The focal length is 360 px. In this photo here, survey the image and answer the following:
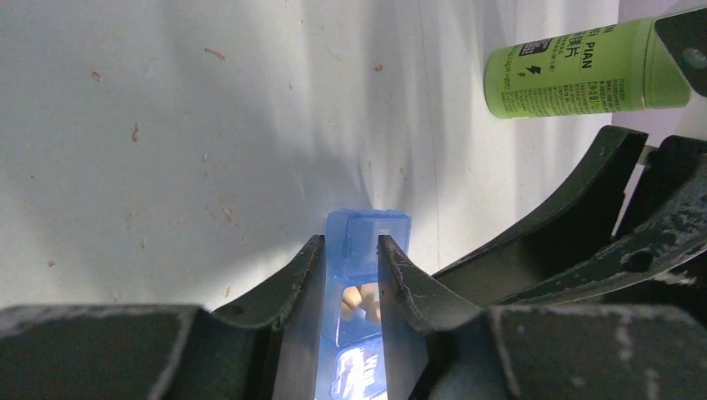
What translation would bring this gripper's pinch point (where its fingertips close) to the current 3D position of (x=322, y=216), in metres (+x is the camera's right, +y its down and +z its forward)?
(-0.013, -0.012, 0.010)

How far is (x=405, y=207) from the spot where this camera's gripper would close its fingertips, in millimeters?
60

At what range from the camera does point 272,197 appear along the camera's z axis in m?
0.14

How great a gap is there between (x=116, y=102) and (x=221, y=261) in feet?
0.20

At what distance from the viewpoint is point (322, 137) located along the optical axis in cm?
15.5

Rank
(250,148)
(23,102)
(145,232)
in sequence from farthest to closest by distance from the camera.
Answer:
(250,148) > (145,232) > (23,102)

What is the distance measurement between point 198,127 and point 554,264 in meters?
0.17

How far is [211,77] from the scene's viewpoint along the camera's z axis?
120 millimetres

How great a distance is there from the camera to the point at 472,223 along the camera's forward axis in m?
0.25

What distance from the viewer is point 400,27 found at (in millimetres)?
182

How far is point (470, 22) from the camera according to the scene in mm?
226

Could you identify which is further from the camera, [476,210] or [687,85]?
[476,210]

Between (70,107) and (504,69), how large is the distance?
0.759ft

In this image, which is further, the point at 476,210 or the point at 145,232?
the point at 476,210

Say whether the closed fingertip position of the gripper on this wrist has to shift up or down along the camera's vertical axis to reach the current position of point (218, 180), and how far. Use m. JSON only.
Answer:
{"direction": "up", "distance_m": 0.026}

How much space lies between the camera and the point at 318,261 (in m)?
0.12

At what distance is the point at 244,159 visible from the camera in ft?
0.43

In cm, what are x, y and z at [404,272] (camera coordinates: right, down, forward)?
(1.4, 2.1, 10.2)

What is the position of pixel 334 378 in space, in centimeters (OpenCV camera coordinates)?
(-0.9, 7.4, 14.8)

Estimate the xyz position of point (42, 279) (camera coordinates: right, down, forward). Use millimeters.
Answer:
(-84, 21, 95)

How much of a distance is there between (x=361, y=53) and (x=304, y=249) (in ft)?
0.32

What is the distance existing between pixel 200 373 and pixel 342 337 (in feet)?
0.40

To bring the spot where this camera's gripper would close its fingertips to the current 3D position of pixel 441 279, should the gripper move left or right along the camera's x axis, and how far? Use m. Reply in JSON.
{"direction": "right", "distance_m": 0.044}

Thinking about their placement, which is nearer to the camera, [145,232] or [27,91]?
[27,91]

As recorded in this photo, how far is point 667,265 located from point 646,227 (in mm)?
17

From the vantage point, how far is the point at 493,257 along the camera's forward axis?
17.2 centimetres

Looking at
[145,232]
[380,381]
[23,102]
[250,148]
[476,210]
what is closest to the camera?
[23,102]
